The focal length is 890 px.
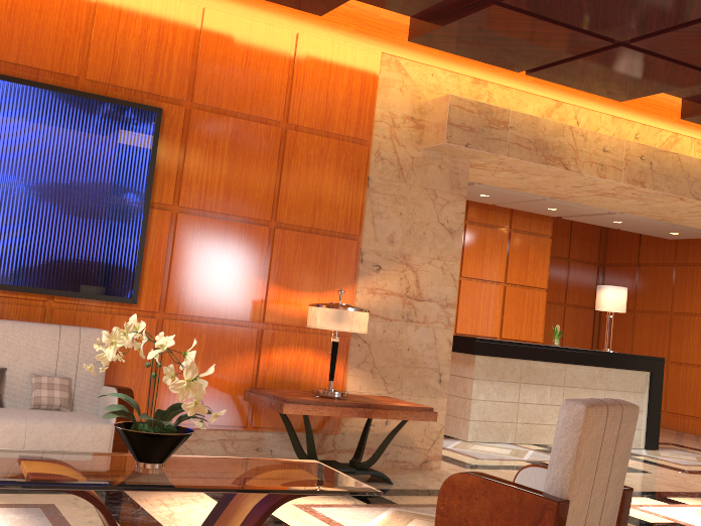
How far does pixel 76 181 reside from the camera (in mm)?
6270

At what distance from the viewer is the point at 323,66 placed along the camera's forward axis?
7.26 m

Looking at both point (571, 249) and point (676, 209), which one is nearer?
point (676, 209)

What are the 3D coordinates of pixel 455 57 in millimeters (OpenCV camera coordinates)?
(942, -1835, 7916)

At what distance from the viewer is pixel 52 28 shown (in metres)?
6.24

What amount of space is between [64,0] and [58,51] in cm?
38

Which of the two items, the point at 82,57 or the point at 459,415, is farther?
the point at 459,415

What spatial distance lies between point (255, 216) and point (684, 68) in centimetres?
340

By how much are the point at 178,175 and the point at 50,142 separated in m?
0.96

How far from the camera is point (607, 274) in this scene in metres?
15.9

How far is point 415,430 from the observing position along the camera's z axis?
771cm

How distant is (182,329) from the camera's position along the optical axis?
669 centimetres

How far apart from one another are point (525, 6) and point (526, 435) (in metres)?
5.96

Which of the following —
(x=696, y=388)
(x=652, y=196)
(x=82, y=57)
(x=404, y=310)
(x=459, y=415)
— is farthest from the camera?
(x=696, y=388)

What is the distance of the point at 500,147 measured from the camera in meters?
7.72

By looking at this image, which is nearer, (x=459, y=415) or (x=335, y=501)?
(x=335, y=501)

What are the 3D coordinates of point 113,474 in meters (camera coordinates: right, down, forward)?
(-0.92, 0.82, 3.50)

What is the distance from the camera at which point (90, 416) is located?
580 cm

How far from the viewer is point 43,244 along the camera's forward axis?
20.2 ft

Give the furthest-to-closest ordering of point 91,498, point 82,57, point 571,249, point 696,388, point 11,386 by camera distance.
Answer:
point 571,249, point 696,388, point 82,57, point 11,386, point 91,498

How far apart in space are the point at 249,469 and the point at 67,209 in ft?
10.0

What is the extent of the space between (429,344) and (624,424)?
3.93m

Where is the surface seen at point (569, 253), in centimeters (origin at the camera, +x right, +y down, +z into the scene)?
(387, -17, 1577)
